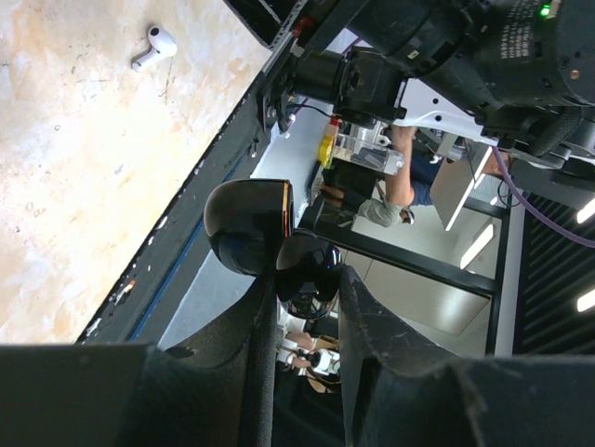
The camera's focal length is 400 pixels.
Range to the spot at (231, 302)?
621 mm.

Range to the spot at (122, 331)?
328 mm.

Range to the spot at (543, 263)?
4167 mm.

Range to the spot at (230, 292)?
601 mm.

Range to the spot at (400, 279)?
4456 mm.

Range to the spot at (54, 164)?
203 mm.

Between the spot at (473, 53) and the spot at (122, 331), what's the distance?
317 mm.

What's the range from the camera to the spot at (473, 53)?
203 mm.

